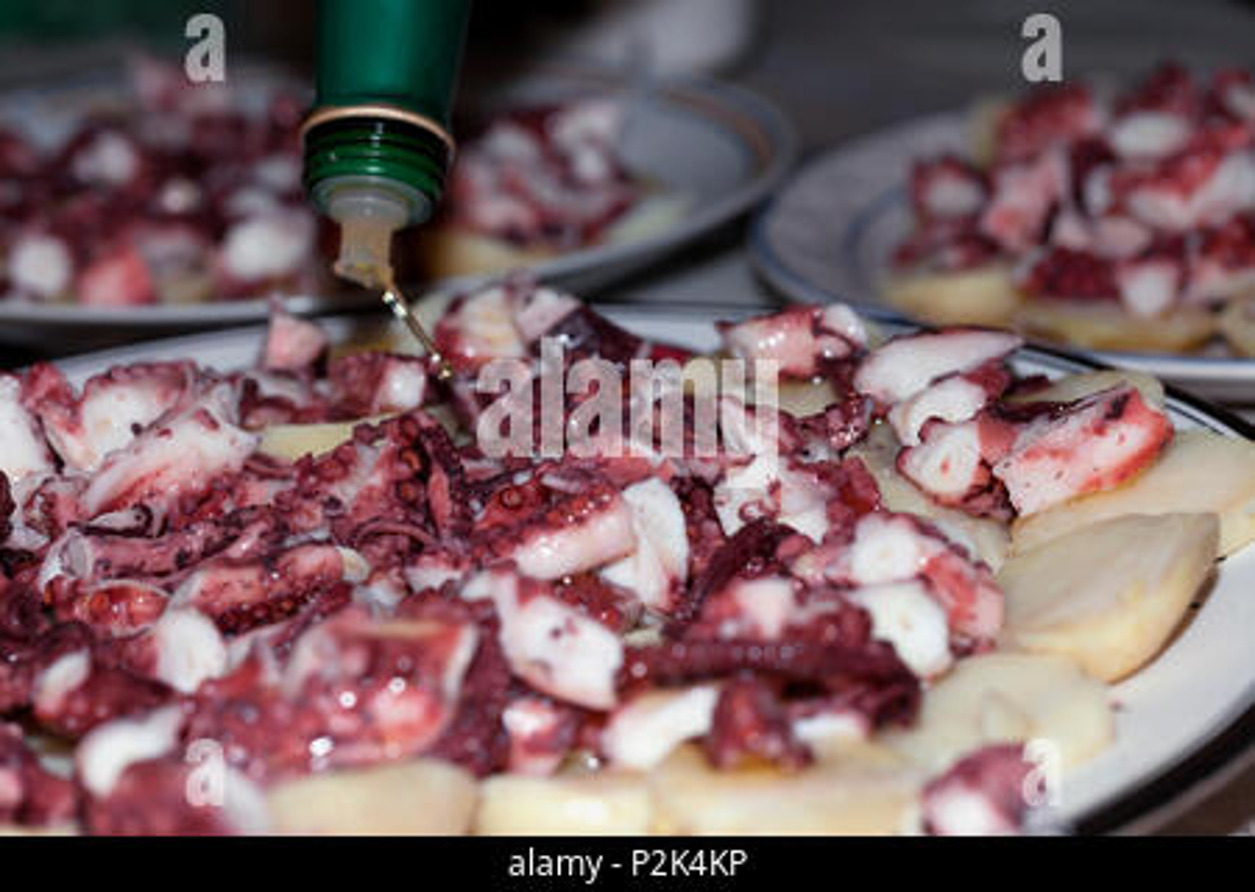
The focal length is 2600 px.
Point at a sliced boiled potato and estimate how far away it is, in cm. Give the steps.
Location: (787, 795)
Edges: (653, 798), (918, 790)
Apparent size = sqrt((918 - 653)**2 + (798 - 790)**2) = 265 px
Real size ~ 4.8 cm
Distance from the camera = focal length * real size / apparent size = 2600 * 4.8 / 265 = 47.1 cm
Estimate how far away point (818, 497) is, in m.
0.56
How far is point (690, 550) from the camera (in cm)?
55.6
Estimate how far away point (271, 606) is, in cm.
54.0
